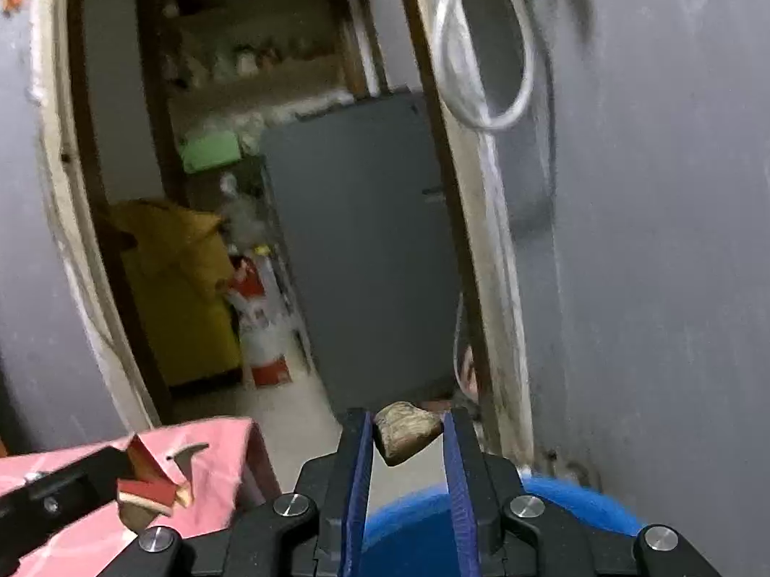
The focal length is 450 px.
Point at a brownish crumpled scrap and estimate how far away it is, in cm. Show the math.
Location: (405, 431)
Endpoints: (390, 404), (420, 451)
Apparent size = √((420 − 390)² + (451 − 404)²) = 56 px
True size ≈ 1.6 cm
Depth = focal length × true size / apparent size = 450 × 1.6 / 56 = 12.9 cm
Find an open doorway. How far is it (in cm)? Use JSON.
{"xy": [232, 149], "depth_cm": 163.0}
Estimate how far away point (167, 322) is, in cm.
153.2
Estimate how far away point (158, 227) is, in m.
1.457
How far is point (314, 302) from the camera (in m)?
1.080
